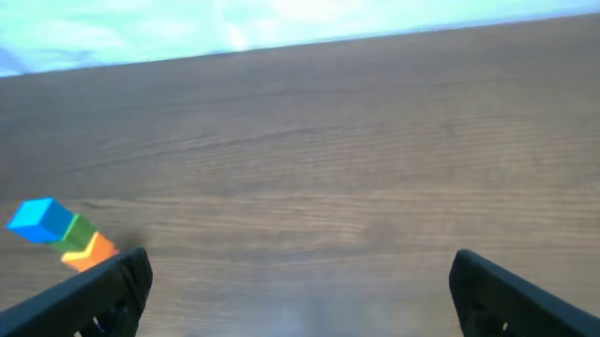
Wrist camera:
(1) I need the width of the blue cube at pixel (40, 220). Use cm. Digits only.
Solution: 5
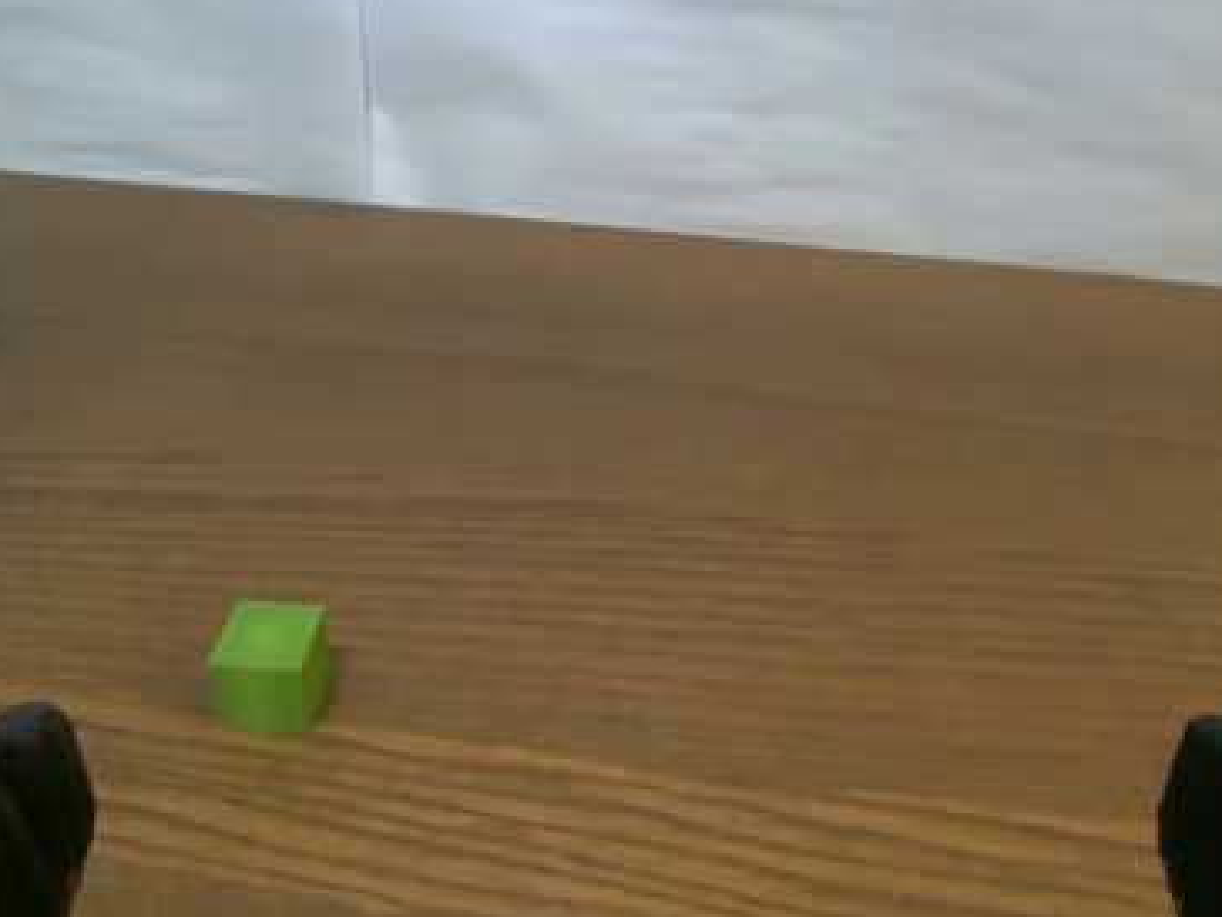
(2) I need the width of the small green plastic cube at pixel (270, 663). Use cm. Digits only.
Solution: 3
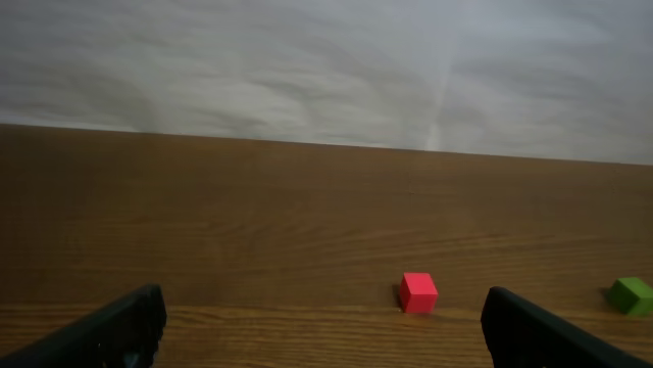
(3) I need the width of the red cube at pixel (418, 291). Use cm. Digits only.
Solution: 3
